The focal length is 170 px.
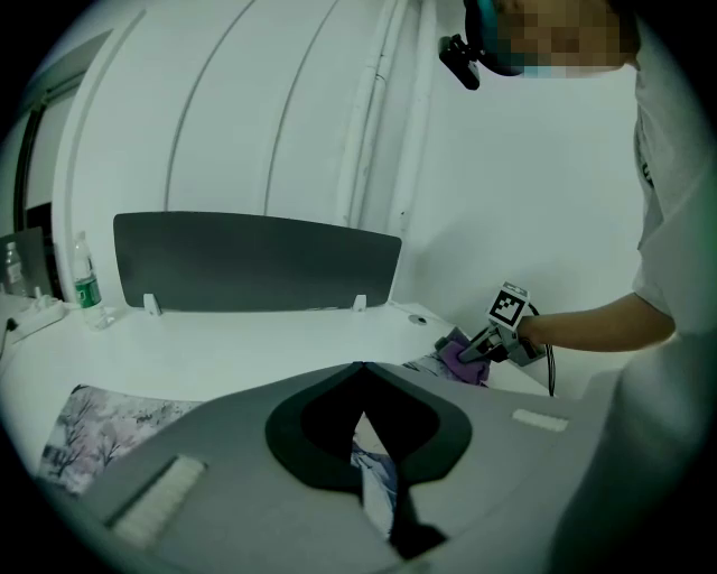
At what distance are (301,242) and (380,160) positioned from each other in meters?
0.428

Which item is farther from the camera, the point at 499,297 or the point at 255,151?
the point at 255,151

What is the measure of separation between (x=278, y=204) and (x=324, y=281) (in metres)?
0.271

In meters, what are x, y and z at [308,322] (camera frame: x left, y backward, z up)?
(0.139, -0.431, -0.105)

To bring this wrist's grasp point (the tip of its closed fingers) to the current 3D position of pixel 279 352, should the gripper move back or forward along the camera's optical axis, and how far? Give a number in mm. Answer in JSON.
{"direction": "forward", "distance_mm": 196}

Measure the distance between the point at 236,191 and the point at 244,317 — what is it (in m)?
0.350

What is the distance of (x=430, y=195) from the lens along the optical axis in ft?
1.948

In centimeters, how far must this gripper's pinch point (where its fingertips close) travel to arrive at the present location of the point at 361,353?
26.8

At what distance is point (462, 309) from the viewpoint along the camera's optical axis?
544 millimetres

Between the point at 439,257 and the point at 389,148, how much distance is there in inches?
17.91

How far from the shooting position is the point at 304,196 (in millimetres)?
472

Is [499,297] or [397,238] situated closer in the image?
[499,297]

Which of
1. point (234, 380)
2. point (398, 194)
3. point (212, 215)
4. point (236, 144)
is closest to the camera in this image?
point (234, 380)

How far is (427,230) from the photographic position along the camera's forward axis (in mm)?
637

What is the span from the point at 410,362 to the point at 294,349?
0.257 metres

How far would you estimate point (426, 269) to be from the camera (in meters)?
0.658

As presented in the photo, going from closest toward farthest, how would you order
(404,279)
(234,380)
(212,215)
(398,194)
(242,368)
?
(234,380) < (242,368) < (212,215) < (398,194) < (404,279)

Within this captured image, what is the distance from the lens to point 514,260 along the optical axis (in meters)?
0.398

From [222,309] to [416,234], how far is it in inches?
27.15

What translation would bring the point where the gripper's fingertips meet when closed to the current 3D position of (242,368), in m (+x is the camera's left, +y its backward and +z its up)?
(0.217, -0.134, -0.098)

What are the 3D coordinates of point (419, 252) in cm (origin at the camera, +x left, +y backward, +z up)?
(-24.4, -68.0, 12.5)

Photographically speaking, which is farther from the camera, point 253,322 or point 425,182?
point 425,182

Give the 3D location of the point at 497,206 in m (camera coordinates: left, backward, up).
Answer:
(-0.429, -0.417, 0.238)

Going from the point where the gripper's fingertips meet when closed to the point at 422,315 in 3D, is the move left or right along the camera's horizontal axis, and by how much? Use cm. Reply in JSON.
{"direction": "right", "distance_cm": 22.4}

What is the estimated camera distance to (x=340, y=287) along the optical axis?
48.9cm

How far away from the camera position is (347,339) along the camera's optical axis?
1.303 ft

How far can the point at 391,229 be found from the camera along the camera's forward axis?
0.560 meters
